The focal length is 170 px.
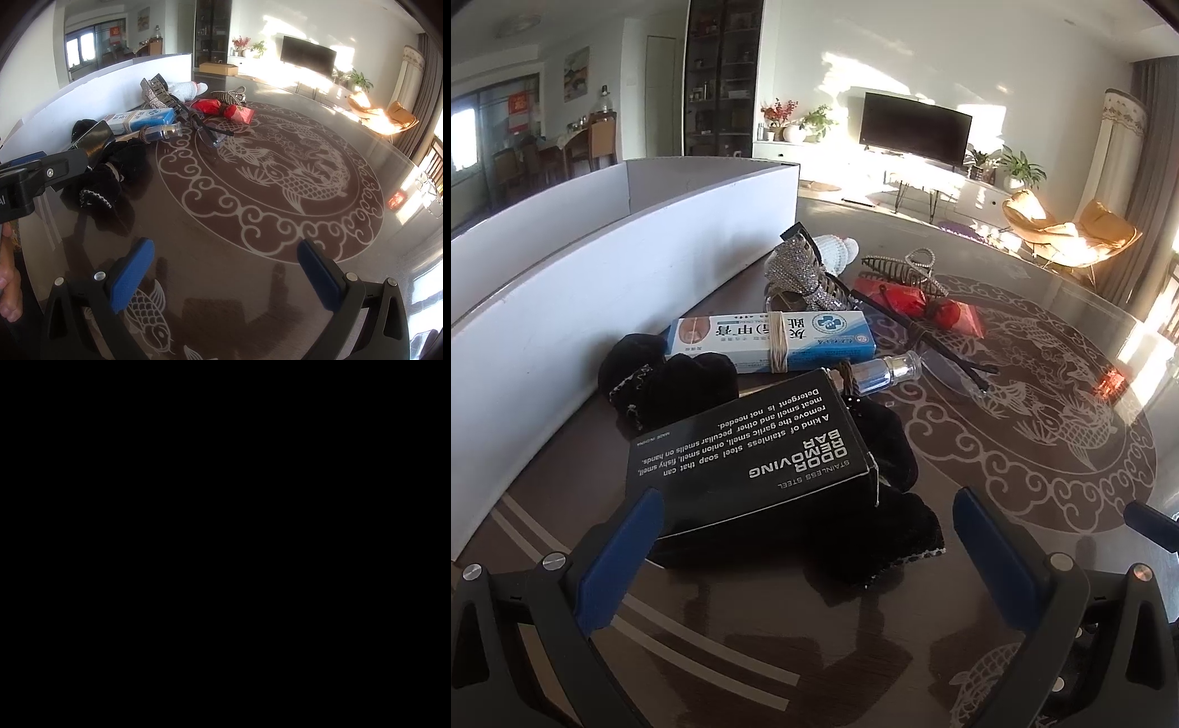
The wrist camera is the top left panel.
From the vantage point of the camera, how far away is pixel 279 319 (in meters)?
0.091

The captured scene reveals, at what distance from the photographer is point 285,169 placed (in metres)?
0.194

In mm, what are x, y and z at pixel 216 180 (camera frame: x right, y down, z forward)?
(-8, -9, 175)

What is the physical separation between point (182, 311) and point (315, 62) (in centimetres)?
309.6

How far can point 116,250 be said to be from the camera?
11.7 centimetres

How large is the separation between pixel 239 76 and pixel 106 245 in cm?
313.9

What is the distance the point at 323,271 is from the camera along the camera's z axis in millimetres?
71

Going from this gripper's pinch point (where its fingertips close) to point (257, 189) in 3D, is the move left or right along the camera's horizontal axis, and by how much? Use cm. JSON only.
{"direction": "right", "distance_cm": 3.2}

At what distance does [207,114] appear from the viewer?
0.277 metres

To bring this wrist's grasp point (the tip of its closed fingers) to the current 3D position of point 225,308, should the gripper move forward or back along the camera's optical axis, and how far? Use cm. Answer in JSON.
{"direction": "back", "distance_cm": 3.2}

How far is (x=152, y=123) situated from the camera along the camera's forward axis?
0.690 feet

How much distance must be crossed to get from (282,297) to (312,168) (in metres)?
0.162

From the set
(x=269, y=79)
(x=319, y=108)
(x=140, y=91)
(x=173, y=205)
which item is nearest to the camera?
(x=173, y=205)

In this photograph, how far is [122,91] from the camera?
0.822ft

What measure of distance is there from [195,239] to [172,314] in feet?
0.207

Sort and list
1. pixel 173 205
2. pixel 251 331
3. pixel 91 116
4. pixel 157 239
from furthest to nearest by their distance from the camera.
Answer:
1. pixel 91 116
2. pixel 173 205
3. pixel 157 239
4. pixel 251 331

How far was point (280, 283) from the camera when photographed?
0.362 ft

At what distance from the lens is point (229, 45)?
7.553ft

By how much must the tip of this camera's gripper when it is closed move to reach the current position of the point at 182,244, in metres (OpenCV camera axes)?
(-0.034, 0.007, -0.001)

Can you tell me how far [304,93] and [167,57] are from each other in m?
2.685

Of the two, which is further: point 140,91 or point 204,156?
point 140,91

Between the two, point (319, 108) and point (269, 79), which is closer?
point (319, 108)

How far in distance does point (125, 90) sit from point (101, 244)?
0.972 ft

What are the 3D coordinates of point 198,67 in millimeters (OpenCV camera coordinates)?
(-548, -2521, 2841)

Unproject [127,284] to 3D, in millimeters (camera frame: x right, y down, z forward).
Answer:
(-49, 48, 67)

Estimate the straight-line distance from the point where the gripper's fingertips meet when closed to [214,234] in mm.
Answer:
11
